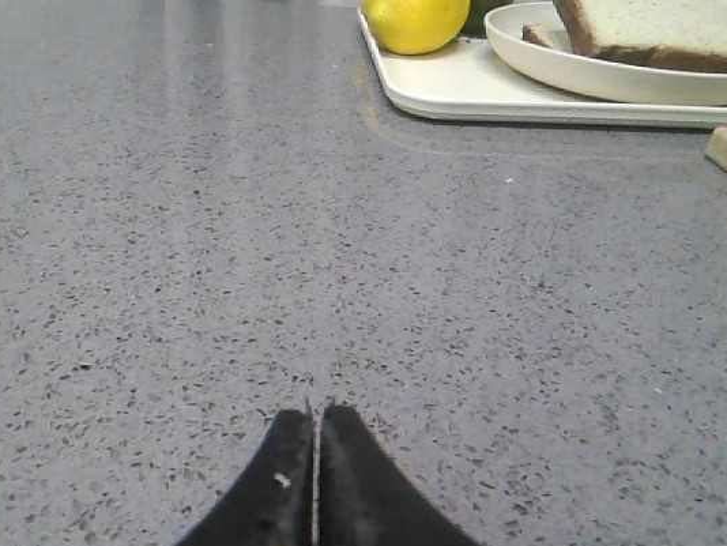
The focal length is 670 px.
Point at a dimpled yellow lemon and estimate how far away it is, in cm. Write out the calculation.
Pixel: (405, 26)
Edge pixels: (370, 27), (460, 27)
Apparent size = 460 - 370 = 90 px
Real size ≈ 6.4 cm
Depth = focal length * real size / apparent size = 670 * 6.4 / 90 = 47.6 cm
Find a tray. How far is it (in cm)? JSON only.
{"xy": [459, 82], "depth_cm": 44.0}
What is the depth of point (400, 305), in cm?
23.2
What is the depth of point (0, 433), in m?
0.176
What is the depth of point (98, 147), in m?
0.334
